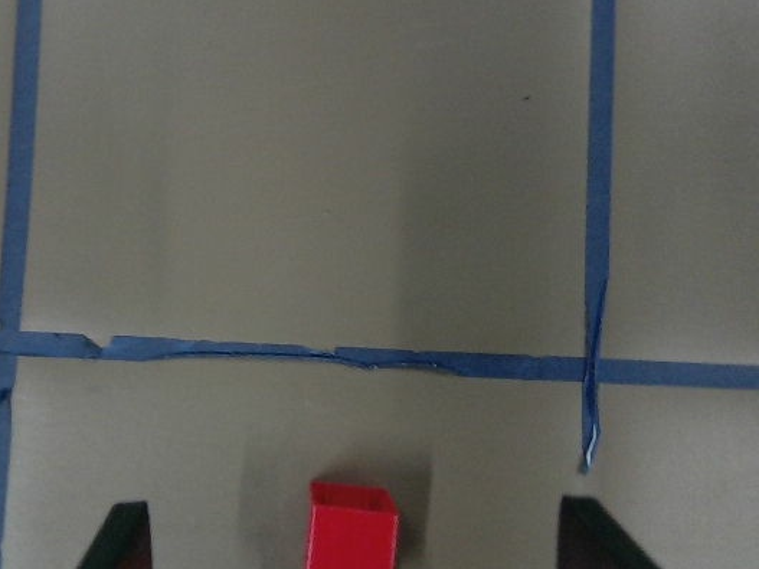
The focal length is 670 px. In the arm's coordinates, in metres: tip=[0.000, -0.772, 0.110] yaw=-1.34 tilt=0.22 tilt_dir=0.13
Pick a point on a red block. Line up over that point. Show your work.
Red block: pixel (353, 517)
Where the gripper would land: (326, 445)
Error right in the picture ~ 0.008 m
Error up in the picture ~ -0.020 m
Picture right, in the arm's axes = (cos(yaw), sin(yaw)) = (cos(-1.34), sin(-1.34)) = (0.229, -0.973)
Picture up, in the arm's axes = (-sin(yaw), cos(yaw)) = (0.973, 0.229)
Move = error right * picture right + error up * picture up = 0.008 * (0.229, -0.973) + (-0.020) * (0.973, 0.229) = (-0.018, -0.012) m
Goal = tip + move = (0.000, -0.772) + (-0.018, -0.012) = (-0.018, -0.784) m
Distance to move = sqrt((-0.018)**2 + (-0.012)**2) = 0.022 m
Already lined up (within 0.02 m)? 0.022 >= 0.02, so no
